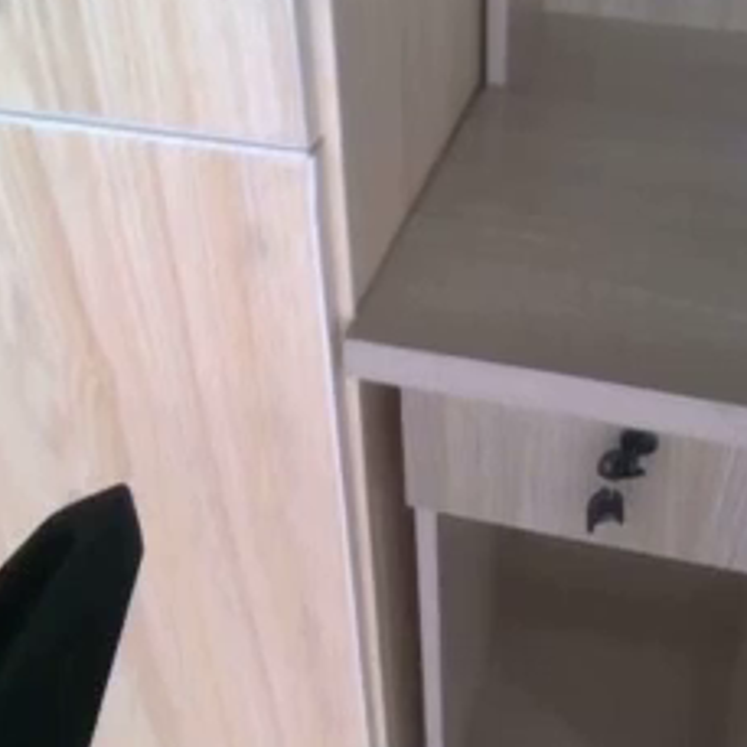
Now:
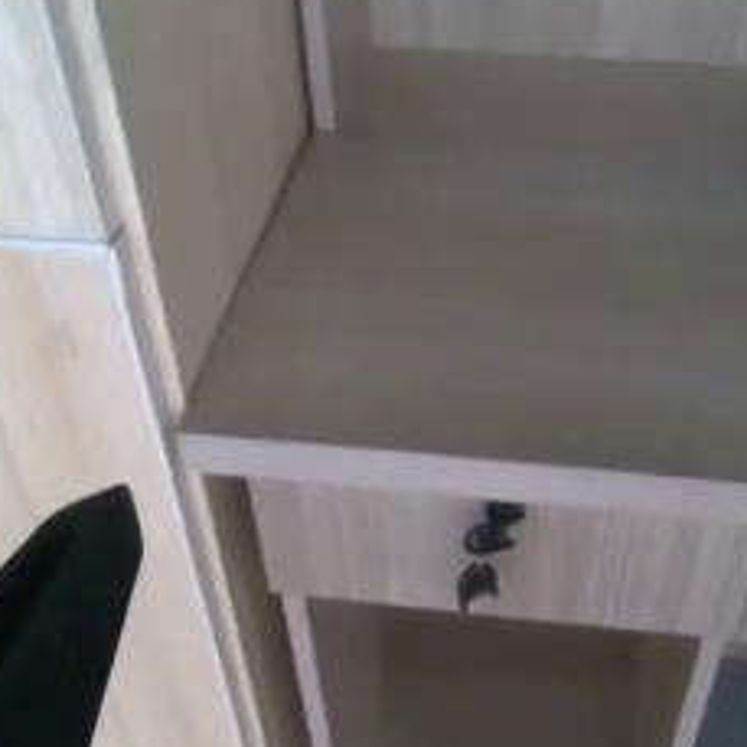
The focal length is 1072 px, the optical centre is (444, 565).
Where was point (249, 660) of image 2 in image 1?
[377, 574]
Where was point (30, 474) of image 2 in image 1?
[205, 370]
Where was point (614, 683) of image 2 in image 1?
[713, 656]
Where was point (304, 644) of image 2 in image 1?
[430, 560]
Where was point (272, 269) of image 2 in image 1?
[439, 204]
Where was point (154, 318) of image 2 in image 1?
[338, 229]
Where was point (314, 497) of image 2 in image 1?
[461, 411]
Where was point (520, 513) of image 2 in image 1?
[653, 444]
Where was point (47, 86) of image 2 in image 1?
[276, 1]
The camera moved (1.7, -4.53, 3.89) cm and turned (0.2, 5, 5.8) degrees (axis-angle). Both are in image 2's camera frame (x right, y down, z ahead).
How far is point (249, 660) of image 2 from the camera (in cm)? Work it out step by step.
Same point in image 1: (377, 574)
Lens distortion: small
Without the rotation = (377, 574) rotated by (-0.2, -5, -5.8) degrees = (284, 589)
Shift in y = 589 − 660 = -71 px
Pixels from centre = 589 − 565 = 24 px
Depth = (focal length × move down − pixels from centre × move ahead) ÷ shift = (1072 × (-4.53) − 24 × 3.89) ÷ (-71) = (-4856.16 − 93.36) ÷ (-71) = -4949.52 ÷ (-71) = 69.7 cm
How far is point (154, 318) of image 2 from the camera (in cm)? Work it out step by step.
Same point in image 1: (338, 229)
Lens distortion: small
Without the rotation = (338, 229) rotated by (-0.2, -5, -5.8) degrees = (209, 246)
Shift in y = 246 − 318 = -72 px
Pixels from centre = 246 − 565 = -319 px
Depth = (focal length × move down − pixels from centre × move ahead) ÷ shift = (1072 × (-4.53) − (-319) × 3.89) ÷ (-72) = (-4856.16 − (-1240.91)) ÷ (-72) = -3615.25 ÷ (-72) = 50.2 cm
